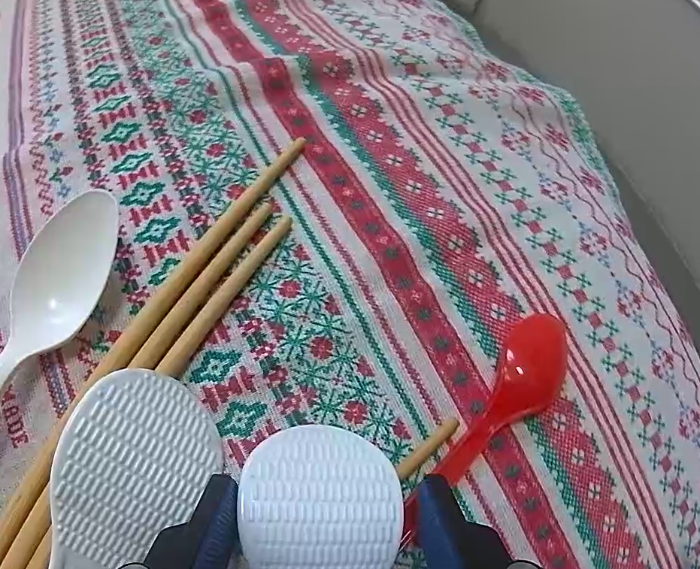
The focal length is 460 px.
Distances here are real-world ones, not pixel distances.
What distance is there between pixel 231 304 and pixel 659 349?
0.178m

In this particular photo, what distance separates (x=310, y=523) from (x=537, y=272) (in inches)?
5.01

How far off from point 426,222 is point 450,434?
7.7 cm

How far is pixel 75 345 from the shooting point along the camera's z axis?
12.7cm

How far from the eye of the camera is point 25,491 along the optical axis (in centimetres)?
9.8

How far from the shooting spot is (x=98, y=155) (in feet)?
0.529

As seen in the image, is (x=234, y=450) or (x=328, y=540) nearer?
(x=328, y=540)

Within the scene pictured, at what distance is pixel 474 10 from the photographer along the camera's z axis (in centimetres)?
75.3

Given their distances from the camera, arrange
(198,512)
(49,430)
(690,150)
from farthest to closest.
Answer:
(690,150), (49,430), (198,512)

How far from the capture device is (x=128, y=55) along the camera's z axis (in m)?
0.202

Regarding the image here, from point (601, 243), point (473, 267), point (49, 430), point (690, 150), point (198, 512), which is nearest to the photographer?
point (198, 512)

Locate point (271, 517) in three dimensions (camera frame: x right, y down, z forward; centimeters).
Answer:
(-2.0, 5.7, 10.3)

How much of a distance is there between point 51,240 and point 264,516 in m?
0.108

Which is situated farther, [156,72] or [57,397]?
[156,72]

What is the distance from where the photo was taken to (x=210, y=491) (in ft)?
0.331

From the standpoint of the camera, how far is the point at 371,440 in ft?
0.429

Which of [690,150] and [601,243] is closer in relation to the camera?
[601,243]

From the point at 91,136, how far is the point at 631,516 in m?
0.260

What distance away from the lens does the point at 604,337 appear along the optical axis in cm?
16.7

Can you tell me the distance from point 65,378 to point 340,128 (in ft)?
0.465

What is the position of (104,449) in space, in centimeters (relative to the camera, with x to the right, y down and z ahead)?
(-6.4, 4.0, 10.2)

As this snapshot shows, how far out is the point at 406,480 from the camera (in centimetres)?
12.8

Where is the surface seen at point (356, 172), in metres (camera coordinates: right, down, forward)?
(0.003, -0.044, 0.177)
